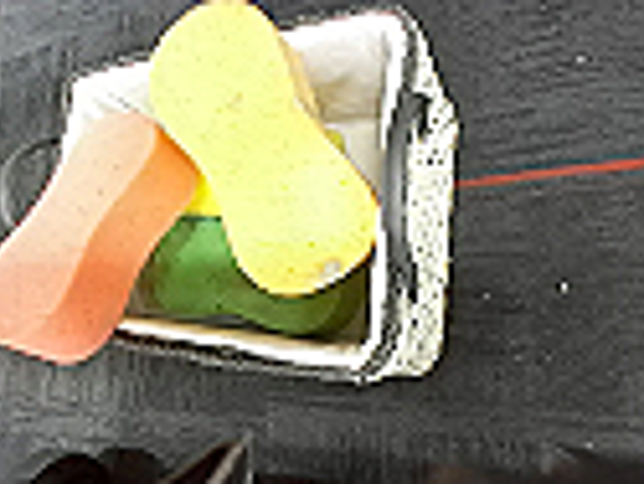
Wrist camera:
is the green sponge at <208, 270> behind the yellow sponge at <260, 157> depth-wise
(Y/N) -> Y
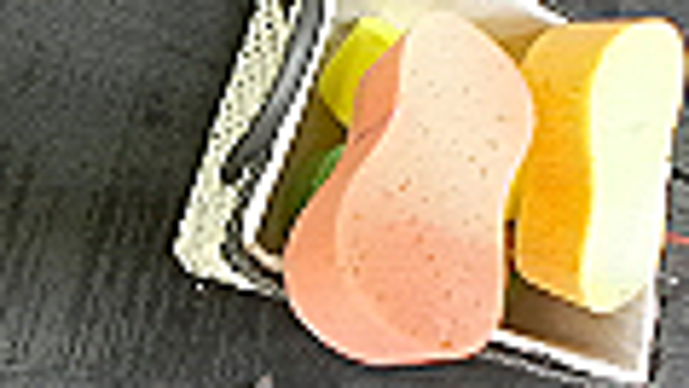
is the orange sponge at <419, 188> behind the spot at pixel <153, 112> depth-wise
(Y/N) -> N
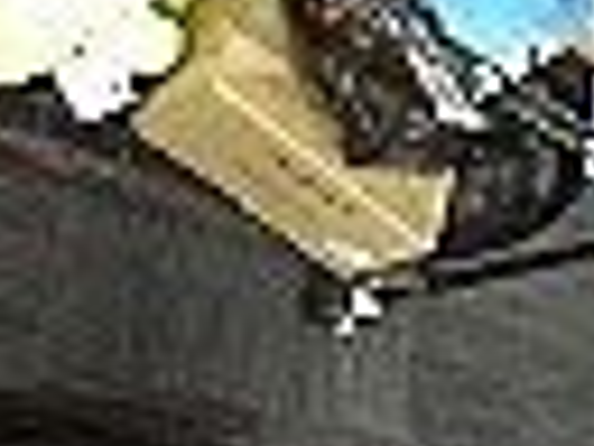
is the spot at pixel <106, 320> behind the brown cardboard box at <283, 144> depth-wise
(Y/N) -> Y
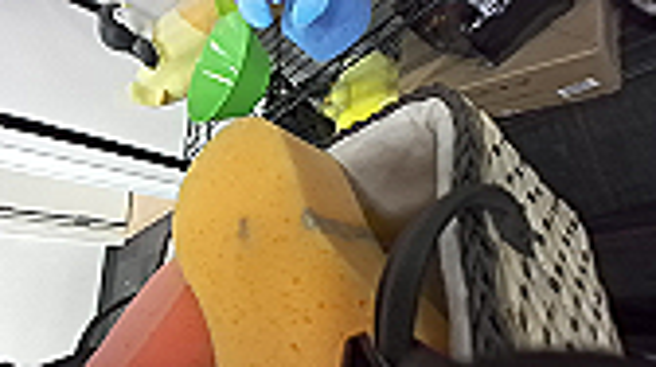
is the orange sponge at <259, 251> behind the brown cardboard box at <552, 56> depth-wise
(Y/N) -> N
